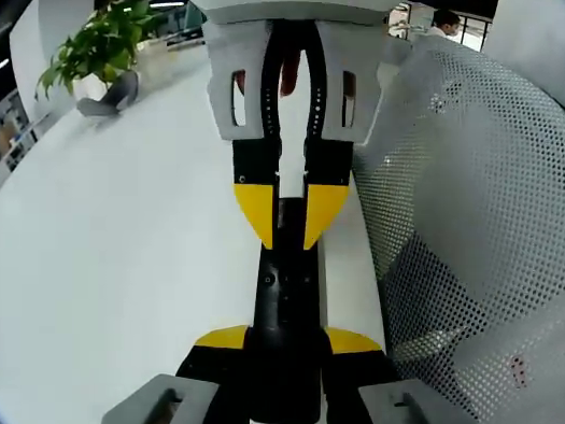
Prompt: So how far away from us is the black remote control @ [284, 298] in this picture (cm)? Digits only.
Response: 12.7

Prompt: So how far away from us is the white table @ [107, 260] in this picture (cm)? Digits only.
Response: 15.6

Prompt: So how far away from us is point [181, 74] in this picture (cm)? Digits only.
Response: 54.3

